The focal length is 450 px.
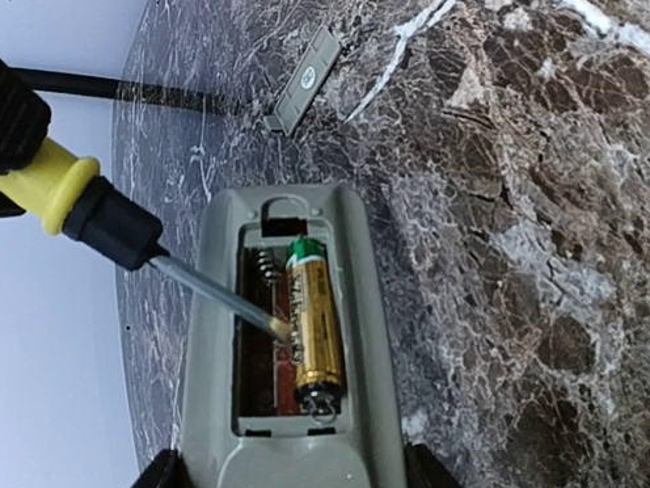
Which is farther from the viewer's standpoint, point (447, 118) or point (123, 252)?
point (447, 118)

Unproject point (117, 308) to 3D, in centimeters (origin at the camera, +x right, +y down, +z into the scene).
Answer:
(-31.2, 10.0, 62.5)

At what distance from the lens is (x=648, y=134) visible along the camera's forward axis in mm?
90

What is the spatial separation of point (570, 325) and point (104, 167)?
2.491ft

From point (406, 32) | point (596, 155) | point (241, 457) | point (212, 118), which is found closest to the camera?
point (241, 457)

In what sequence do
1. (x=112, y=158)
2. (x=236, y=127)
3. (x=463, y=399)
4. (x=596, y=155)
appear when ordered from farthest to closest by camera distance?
1. (x=112, y=158)
2. (x=236, y=127)
3. (x=463, y=399)
4. (x=596, y=155)

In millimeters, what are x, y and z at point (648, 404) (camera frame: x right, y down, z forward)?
(81, 40, 87)

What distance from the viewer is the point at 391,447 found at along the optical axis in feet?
0.28

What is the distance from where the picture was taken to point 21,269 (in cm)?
56.2

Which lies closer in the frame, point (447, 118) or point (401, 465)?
point (401, 465)

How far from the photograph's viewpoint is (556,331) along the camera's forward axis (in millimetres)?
111

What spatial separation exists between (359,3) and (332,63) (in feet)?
0.10

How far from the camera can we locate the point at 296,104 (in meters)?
0.22

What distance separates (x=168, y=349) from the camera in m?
0.38

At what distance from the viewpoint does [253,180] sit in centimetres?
25.6

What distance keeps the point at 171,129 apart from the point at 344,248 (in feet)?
1.13

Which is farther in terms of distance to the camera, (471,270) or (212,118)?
(212,118)

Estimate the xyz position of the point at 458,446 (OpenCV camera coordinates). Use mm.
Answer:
(45, 67, 135)

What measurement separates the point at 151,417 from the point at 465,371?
0.41 meters

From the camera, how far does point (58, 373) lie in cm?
53.3

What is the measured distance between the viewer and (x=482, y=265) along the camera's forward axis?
0.13 metres

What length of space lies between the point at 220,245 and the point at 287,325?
29 millimetres

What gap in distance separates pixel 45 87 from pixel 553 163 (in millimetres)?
876
